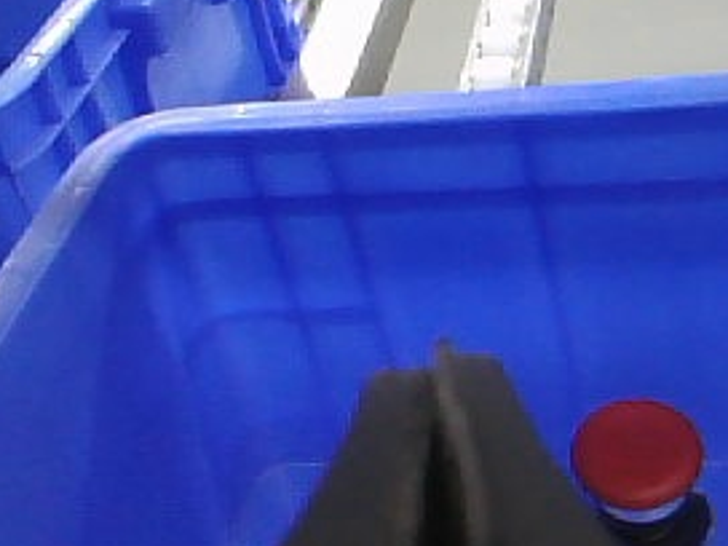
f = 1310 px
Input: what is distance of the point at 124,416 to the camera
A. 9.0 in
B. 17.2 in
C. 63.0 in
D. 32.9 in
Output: B. 17.2 in
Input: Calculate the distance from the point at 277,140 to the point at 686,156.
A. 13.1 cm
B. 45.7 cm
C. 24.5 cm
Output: A. 13.1 cm
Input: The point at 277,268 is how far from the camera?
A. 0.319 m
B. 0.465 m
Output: B. 0.465 m
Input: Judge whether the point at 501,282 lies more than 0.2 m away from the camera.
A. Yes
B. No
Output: A. Yes
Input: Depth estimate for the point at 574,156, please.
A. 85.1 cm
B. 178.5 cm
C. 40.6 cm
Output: C. 40.6 cm
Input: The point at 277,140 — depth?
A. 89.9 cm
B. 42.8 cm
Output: B. 42.8 cm
